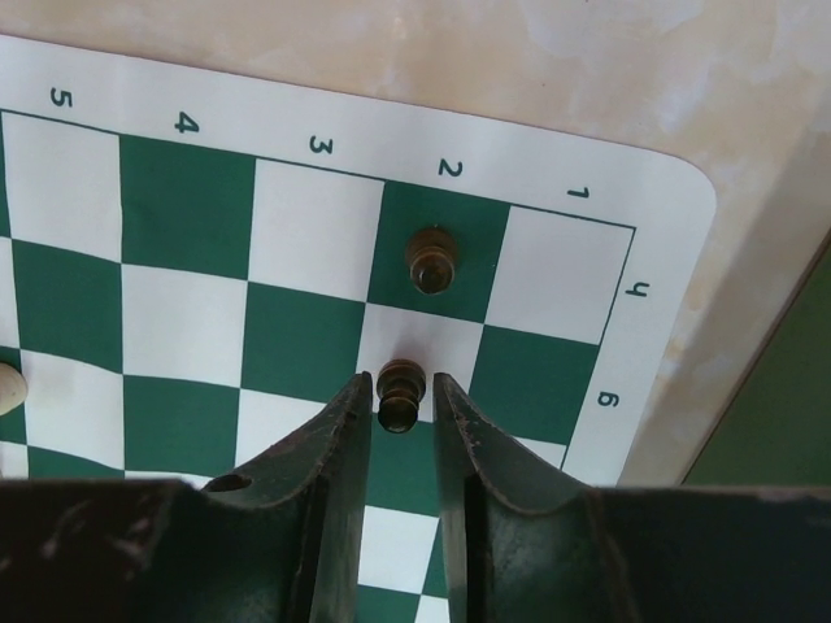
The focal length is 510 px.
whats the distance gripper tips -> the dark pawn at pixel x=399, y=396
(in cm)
0.4
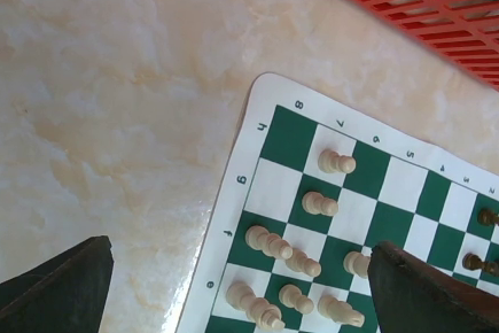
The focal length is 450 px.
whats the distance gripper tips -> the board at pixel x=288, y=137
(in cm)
17.4
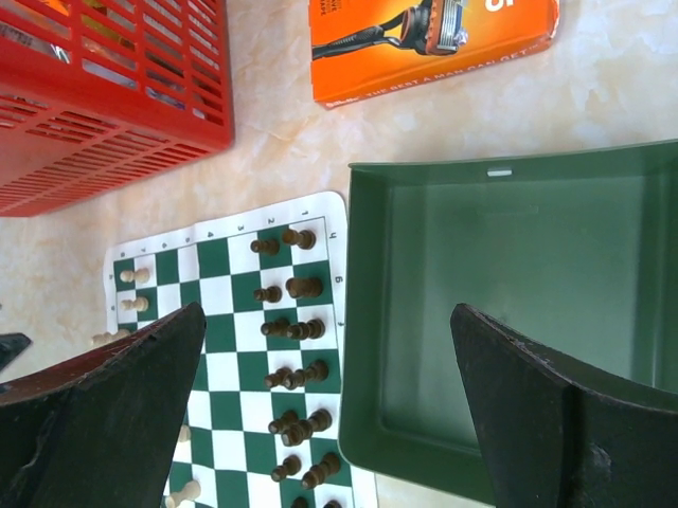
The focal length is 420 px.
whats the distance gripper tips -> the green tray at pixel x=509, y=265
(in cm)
17.9
